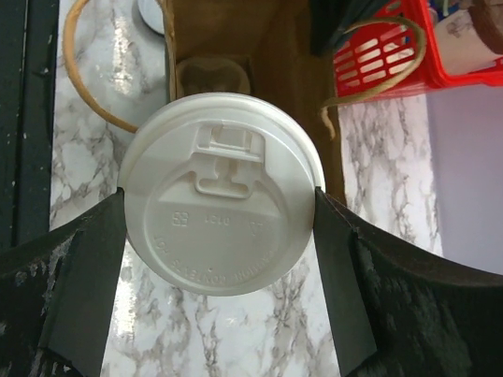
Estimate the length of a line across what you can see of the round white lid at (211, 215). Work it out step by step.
True size ≈ 8.4 cm
Edges: (191, 290), (245, 95)
Apparent size = sqrt((245 - 191)^2 + (290 - 95)^2) = 202 px
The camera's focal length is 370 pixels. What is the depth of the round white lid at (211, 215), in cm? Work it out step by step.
Distance = focal length * true size / apparent size = 370 * 8.4 / 202 = 15.4 cm
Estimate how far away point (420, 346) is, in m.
0.065
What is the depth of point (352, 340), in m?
0.099
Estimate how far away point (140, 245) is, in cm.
15.0
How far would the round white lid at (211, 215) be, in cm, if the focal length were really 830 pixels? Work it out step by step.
Distance = focal length * true size / apparent size = 830 * 8.4 / 202 = 34.5 cm
